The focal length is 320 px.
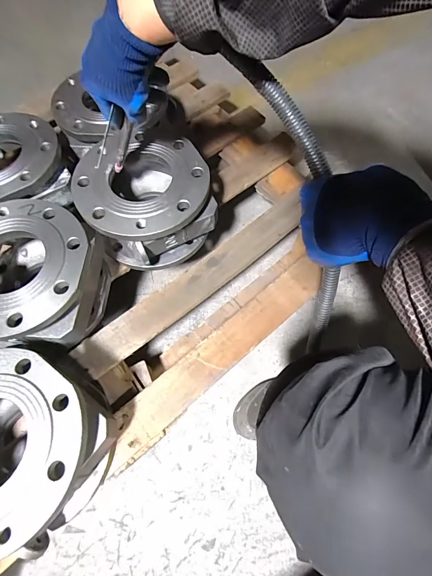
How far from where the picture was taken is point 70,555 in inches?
19.77

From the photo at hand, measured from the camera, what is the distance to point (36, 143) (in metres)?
0.544

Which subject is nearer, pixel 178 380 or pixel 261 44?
pixel 261 44

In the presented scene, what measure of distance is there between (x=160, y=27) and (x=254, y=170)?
41.6cm

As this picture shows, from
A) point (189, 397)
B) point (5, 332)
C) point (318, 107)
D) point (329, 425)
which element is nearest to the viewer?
point (329, 425)

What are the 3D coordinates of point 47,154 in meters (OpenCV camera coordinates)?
(-0.286, -0.226, 0.540)

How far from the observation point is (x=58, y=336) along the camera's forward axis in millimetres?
435

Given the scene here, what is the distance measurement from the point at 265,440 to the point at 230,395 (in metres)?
0.380

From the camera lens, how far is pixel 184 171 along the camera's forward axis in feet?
1.682

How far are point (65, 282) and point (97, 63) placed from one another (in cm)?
26.2

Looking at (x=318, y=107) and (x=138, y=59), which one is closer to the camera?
(x=138, y=59)

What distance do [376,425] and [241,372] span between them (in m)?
0.453

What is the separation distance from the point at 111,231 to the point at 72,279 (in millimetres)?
88

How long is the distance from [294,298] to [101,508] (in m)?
0.477

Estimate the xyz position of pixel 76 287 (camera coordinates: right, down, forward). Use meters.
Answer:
(-0.189, -0.001, 0.429)

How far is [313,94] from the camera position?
95.9cm

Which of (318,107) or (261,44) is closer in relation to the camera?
(261,44)

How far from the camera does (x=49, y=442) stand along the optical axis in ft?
1.146

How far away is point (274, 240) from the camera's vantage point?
0.609 m

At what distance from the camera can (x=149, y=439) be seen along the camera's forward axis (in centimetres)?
45.8

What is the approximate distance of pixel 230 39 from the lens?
0.244 m

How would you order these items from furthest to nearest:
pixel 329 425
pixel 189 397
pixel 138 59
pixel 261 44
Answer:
pixel 189 397 → pixel 138 59 → pixel 261 44 → pixel 329 425

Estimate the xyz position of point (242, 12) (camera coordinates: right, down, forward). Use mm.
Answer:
(20, -209, 241)
